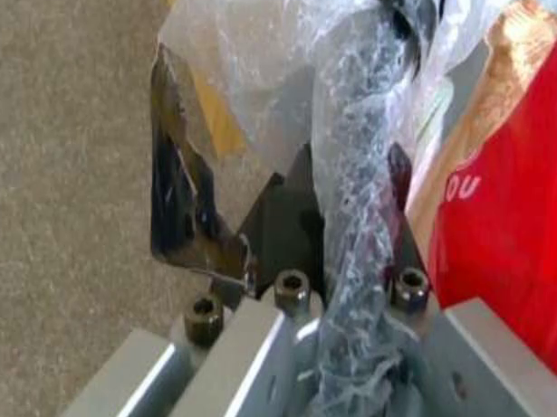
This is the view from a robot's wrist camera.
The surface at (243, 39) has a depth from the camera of 4.9 in.
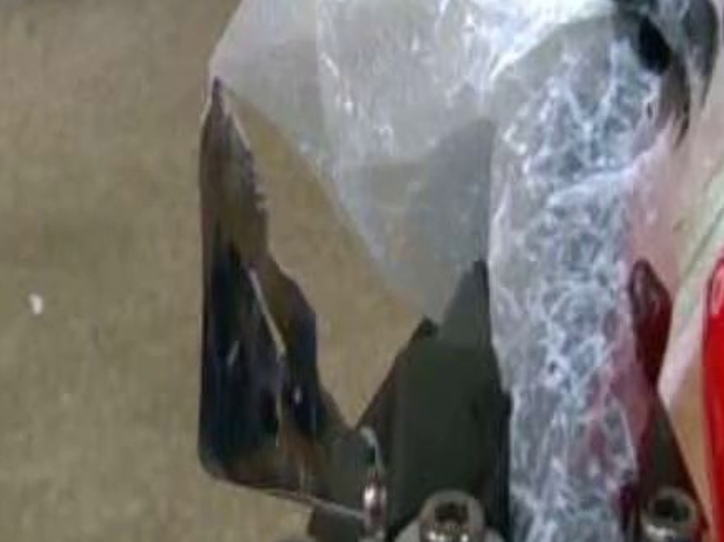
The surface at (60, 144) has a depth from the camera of 27.8 in.
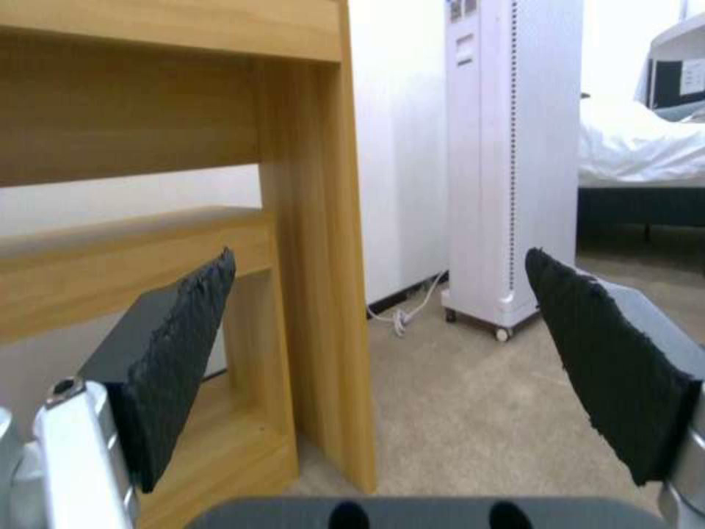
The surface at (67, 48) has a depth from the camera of 24.7 in.
